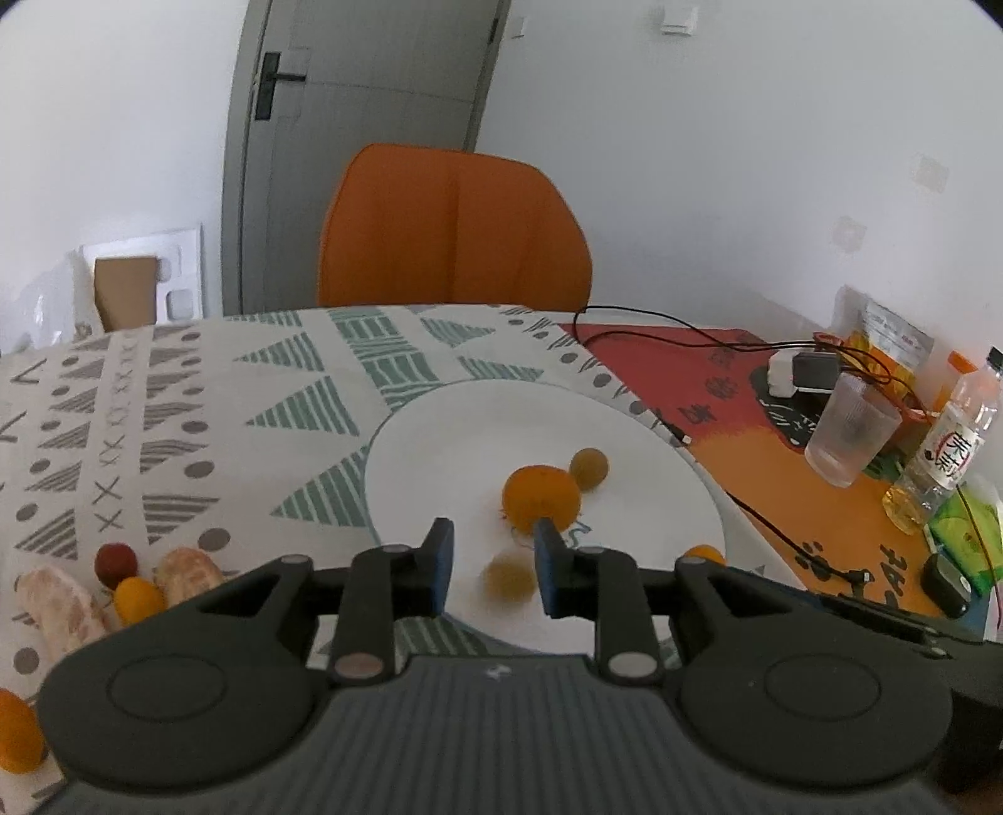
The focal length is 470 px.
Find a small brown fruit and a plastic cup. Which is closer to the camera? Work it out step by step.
Small brown fruit: at (590, 466), depth ≈ 29.3 cm
Plastic cup: at (850, 433), depth ≈ 37.3 cm
Compare the depths: 29.3 < 37.3
Closer to the camera: small brown fruit
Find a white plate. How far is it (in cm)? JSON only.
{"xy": [471, 439], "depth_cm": 29.3}
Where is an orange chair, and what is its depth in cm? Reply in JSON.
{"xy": [455, 232], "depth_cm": 73.2}
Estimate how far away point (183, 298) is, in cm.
128.8
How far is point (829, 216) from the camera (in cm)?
59.4
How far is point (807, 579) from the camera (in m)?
0.282
